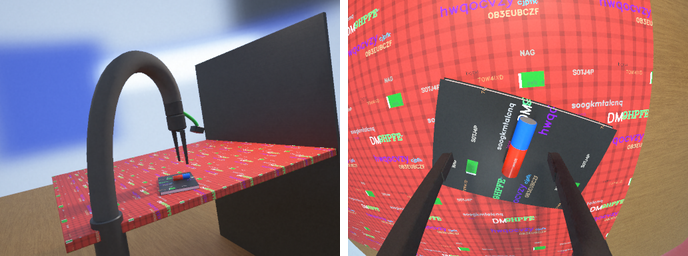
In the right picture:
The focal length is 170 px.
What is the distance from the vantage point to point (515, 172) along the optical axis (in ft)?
0.587

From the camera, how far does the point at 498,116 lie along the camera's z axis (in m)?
0.172

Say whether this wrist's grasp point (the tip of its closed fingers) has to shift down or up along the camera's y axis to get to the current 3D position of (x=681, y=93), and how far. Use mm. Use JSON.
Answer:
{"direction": "up", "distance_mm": 302}

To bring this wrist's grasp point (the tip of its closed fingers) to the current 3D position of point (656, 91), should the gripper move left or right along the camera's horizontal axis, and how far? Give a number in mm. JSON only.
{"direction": "right", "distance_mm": 998}

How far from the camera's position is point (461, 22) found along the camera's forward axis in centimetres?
14.3

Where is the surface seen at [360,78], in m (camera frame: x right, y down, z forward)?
(-0.209, -0.066, 0.157)

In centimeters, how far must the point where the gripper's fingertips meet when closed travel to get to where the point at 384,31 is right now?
19.4

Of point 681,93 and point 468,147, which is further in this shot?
point 681,93

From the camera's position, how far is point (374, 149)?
0.656ft

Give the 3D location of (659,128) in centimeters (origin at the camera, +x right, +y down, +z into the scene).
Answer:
(112.8, 0.3, 106.3)

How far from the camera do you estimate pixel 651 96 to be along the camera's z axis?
959 mm

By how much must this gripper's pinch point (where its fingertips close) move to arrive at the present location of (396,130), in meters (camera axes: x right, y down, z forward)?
(-0.146, -0.017, 0.066)

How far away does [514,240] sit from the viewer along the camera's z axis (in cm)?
28.5

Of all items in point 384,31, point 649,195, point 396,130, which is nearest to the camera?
point 384,31

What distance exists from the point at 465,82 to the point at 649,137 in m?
1.428

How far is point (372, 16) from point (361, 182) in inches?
11.48

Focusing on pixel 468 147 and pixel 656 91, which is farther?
pixel 656 91

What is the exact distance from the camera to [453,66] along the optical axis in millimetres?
161

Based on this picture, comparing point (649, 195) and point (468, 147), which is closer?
point (468, 147)

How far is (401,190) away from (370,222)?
25.5 centimetres

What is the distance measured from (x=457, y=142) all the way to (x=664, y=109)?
1453 mm

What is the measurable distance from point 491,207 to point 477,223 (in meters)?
0.057

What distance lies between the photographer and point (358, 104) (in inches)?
6.72

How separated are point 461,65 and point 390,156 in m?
0.173

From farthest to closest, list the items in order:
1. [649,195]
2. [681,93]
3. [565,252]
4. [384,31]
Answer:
[649,195] > [681,93] > [565,252] > [384,31]

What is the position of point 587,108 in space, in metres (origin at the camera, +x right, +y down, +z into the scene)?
(0.078, -0.022, 0.182)

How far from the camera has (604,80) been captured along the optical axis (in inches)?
6.65
